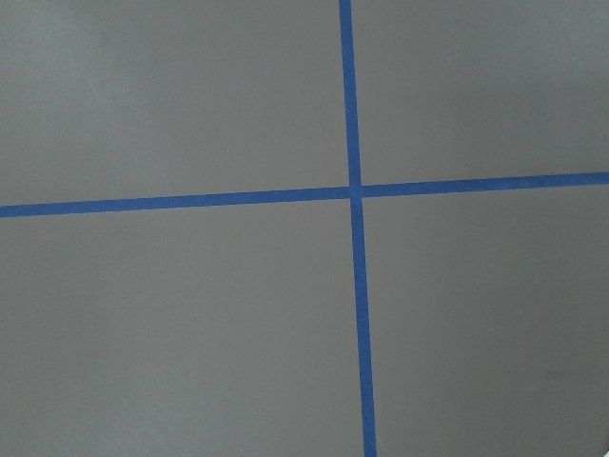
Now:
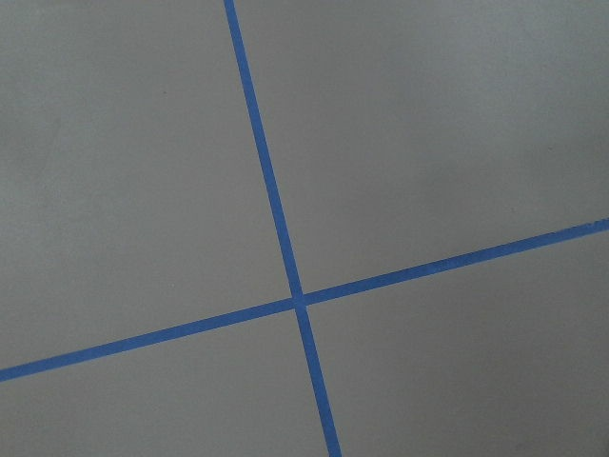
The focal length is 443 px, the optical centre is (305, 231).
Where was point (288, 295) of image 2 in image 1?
[346, 183]
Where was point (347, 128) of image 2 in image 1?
[445, 13]
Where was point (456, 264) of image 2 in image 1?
[529, 184]
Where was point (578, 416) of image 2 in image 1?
out of view
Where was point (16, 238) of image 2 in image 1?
[73, 72]
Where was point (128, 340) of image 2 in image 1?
[176, 198]
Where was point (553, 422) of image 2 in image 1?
[589, 359]
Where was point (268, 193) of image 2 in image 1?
[344, 71]
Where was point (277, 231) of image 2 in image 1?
[346, 114]
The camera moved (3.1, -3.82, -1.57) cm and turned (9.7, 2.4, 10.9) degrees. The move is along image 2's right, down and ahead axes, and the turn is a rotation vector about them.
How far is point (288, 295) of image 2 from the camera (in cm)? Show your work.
Match in image 1: (346, 183)
Lens distortion: small
Without the rotation = (346, 183) rotated by (-9.7, -2.4, -10.9) degrees = (325, 253)
Shift in y = 253 − 295 = -42 px
Pixels from centre = 253 − 231 = 22 px
Depth = (focal length × move down − pixels from centre × move ahead) / shift = (443 × (-3.82) − 22 × (-1.57)) / (-42) = (-1692.26 − (-34.54)) / (-42) = -1657.72 / (-42) = 39.5 cm
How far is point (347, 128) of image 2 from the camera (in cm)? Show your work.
Match in image 1: (445, 13)
Lens distortion: small
Without the rotation = (445, 13) rotated by (-9.7, -2.4, -10.9) degrees = (383, 83)
Shift in y = 83 − 128 = -45 px
Pixels from centre = 83 − 231 = -148 px
Depth = (focal length × move down − pixels from centre × move ahead) / shift = (443 × (-3.82) − (-148) × (-1.57)) / (-45) = (-1692.26 − 232.36) / (-45) = -1924.62 / (-45) = 42.8 cm
